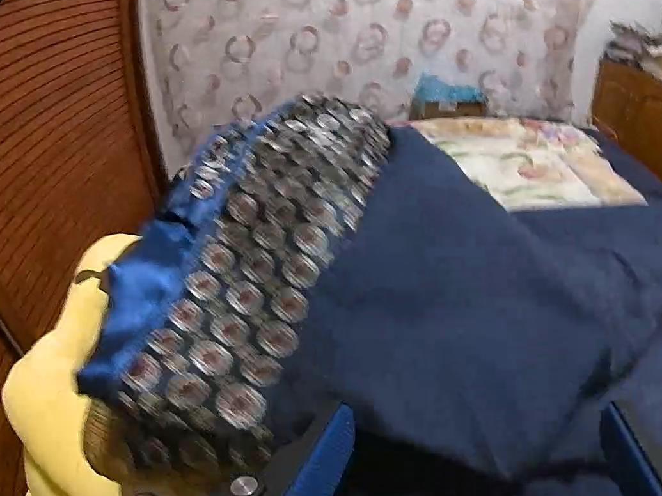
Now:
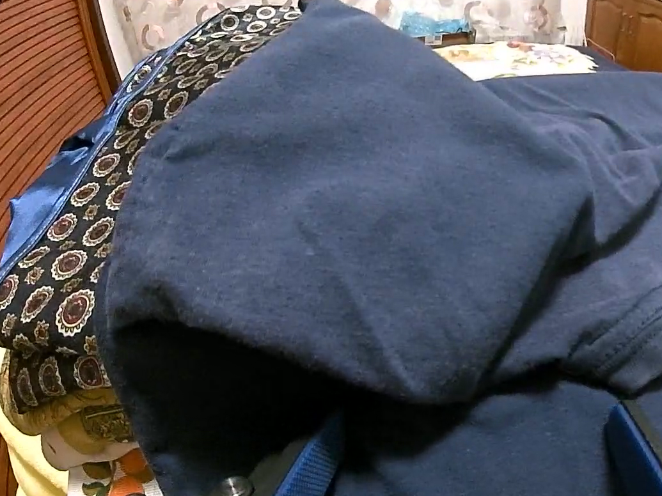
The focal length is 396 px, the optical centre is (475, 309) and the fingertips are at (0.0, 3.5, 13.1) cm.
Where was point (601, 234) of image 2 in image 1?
[619, 370]
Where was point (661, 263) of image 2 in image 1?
[653, 388]
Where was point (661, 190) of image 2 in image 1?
[657, 329]
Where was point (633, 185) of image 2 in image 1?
[637, 329]
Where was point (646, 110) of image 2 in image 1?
[651, 243]
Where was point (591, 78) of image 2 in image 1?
[609, 213]
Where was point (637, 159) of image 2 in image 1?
[641, 302]
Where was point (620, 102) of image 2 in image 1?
[631, 236]
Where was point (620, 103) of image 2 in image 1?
[631, 237]
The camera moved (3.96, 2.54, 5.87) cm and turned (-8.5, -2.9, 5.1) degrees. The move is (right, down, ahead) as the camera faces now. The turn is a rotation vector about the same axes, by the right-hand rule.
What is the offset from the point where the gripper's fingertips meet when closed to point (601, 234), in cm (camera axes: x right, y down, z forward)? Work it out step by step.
Same point in image 1: (619, 370)
Lens distortion: too large to triangulate
Depth ≈ 15.2 cm
Right of the camera ≈ 5.1 cm
Down from the camera ≈ -3.1 cm
From the fingertips = (right, down, depth) - fingertips = (5.1, -3.1, 15.2) - (0.0, 3.5, 13.1) = (5.1, -6.6, 2.1) cm
If I closed now, would that point be between the fingertips? no
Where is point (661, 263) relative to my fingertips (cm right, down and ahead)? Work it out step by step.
Same point in image 1: (653, 388)
Lens distortion: too large to triangulate
Depth ≈ 14.6 cm
Right of the camera ≈ 7.5 cm
Down from the camera ≈ -1.9 cm
From the fingertips = (right, down, depth) - fingertips = (7.5, -1.9, 14.6) - (0.0, 3.5, 13.1) = (7.5, -5.4, 1.5) cm
If I closed now, would that point be between the fingertips? no
